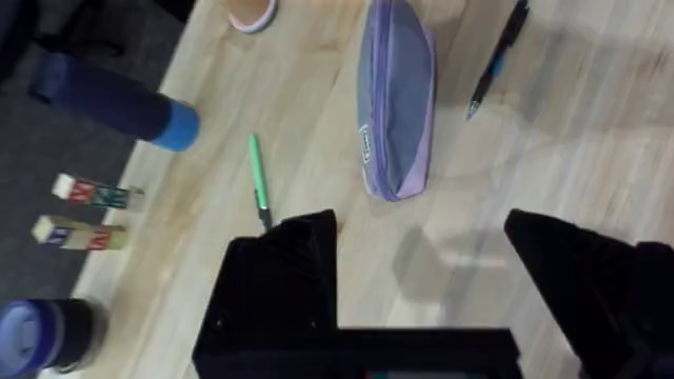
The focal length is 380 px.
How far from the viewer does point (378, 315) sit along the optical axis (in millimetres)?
437

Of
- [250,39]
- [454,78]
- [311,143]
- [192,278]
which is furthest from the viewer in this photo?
[250,39]

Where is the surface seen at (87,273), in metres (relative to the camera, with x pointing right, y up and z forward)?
(-0.406, -0.132, 0.633)

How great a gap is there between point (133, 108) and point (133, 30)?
1917mm

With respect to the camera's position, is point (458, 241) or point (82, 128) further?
point (82, 128)

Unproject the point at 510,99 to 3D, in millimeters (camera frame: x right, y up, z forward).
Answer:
(195, 104, 424)

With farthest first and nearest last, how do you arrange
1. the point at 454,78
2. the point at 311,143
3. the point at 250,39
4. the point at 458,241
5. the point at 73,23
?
1. the point at 73,23
2. the point at 250,39
3. the point at 311,143
4. the point at 454,78
5. the point at 458,241

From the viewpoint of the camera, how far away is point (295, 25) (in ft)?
1.840

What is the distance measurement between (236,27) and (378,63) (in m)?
0.309

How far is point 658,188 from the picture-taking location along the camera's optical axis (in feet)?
1.175

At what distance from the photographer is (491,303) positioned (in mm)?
396

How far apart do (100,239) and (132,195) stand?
7.8 centimetres

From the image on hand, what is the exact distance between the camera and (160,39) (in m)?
1.957

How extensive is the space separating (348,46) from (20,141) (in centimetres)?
264.0

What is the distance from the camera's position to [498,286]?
1.298 ft

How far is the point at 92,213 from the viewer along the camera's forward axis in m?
1.937

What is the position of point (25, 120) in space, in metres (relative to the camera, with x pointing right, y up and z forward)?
(-1.894, 0.447, 2.355)

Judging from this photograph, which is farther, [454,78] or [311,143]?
[311,143]

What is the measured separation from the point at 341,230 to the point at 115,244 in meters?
0.375

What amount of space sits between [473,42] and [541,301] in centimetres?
29.7

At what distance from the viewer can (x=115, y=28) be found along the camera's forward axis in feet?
6.922

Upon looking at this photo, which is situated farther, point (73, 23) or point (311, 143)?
point (73, 23)

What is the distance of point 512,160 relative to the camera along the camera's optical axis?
0.412 metres
